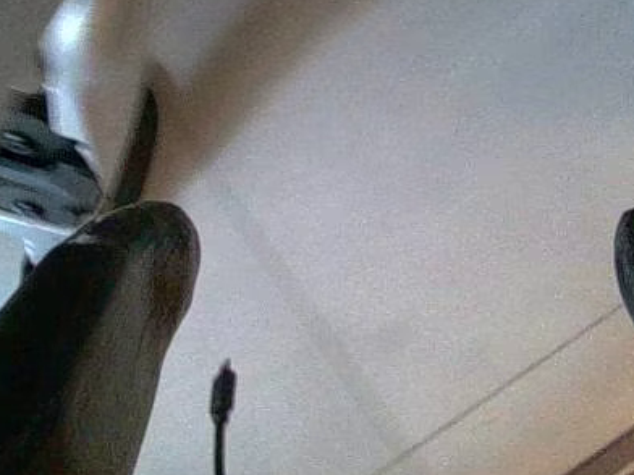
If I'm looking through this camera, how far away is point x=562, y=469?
26.4 in.
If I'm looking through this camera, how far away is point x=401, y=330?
24.3 in.
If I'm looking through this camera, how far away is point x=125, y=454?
3.1 in.
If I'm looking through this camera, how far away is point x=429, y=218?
23.1 in.
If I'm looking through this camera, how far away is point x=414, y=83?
21.7 in.
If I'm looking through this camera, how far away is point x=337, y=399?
24.6 in.
